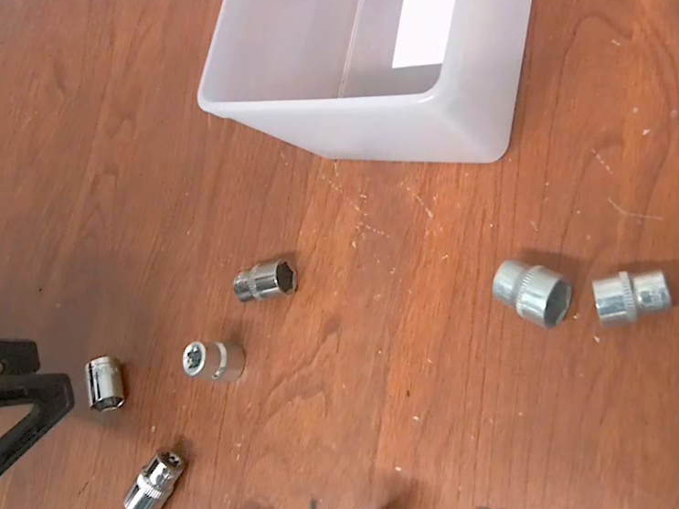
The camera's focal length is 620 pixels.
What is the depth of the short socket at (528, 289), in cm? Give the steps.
Actual size ≈ 2.7 cm
Opposite edges: (495, 273), (567, 309)
Size in pixels = sqrt((567 - 495)^2 + (309 - 273)^2) = 80 px
Depth = focal length * actual size / size in pixels = 620 * 2.7 / 80 = 20.9 cm
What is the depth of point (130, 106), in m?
0.40
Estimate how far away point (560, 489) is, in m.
0.20
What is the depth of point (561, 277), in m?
0.21
